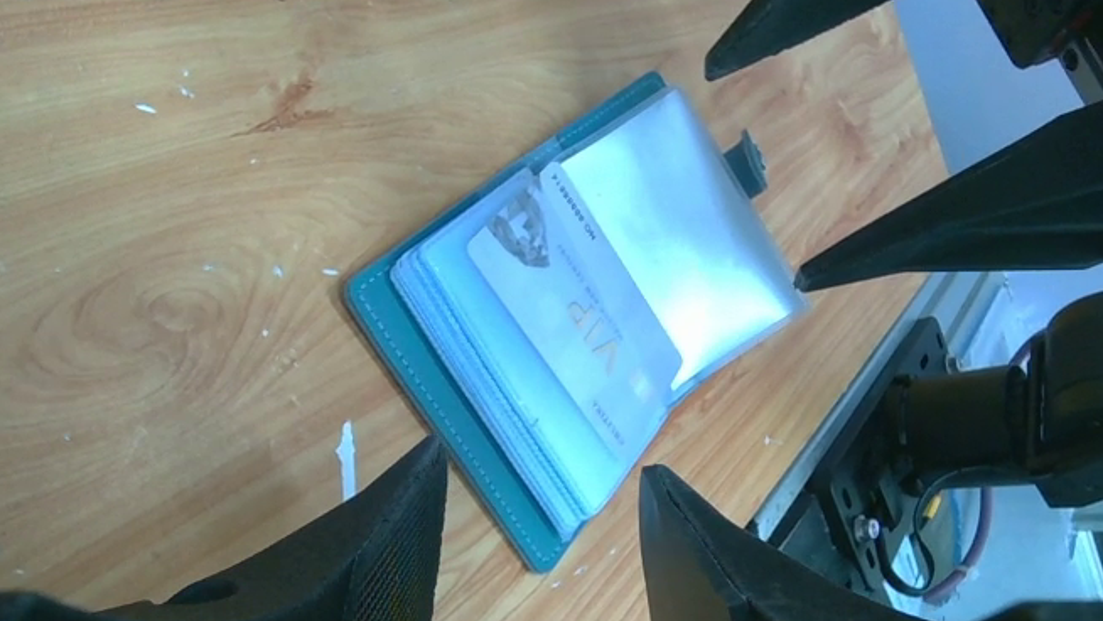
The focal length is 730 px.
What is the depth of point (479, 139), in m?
0.232
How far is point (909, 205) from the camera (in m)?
0.173
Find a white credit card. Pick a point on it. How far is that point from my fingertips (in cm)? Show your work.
Where the fingertips would meet: at (545, 478), depth ≈ 14.9 cm
White credit card: at (543, 257), depth ≈ 22.2 cm
Ahead = object depth - fingertip depth = 22.2 - 14.9 = 7.3 cm
Right of the fingertips ≈ -0.1 cm
Down from the fingertips ≈ -5.8 cm
Distance = sqrt(ahead^2 + right^2 + down^2) = sqrt(7.3^2 + (-0.1)^2 + (-5.8)^2) = 9.3 cm
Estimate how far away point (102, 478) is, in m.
0.148
